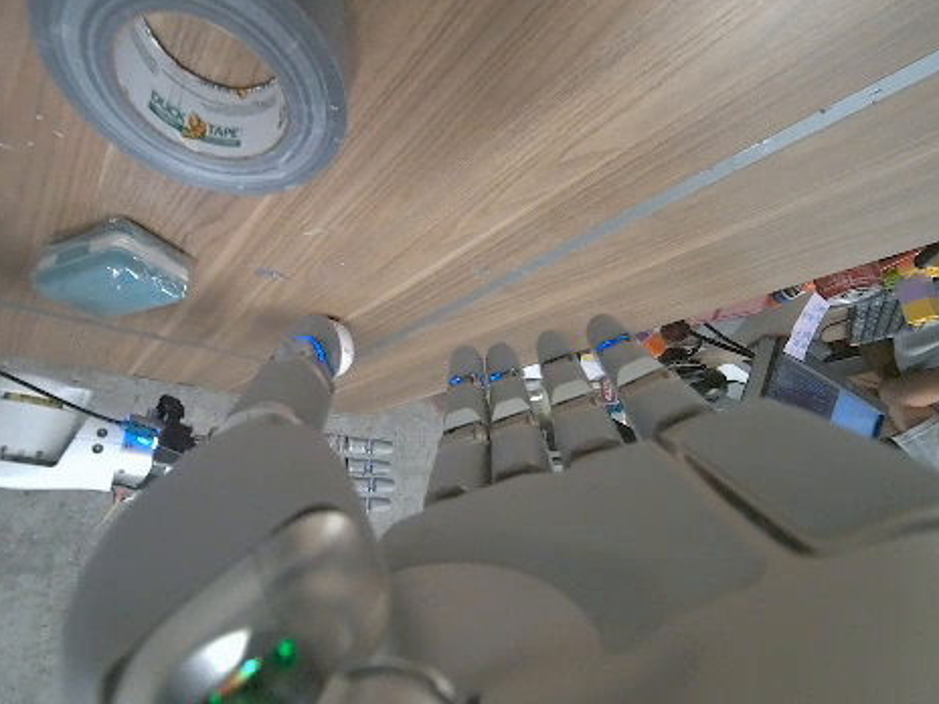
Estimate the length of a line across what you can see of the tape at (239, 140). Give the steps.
Physical span: about 13.4 cm
Edges: (59, 84), (345, 84)
Apparent span = 345 - 59 = 286 px
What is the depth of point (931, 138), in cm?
31.1
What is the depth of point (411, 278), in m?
0.484
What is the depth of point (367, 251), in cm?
43.6
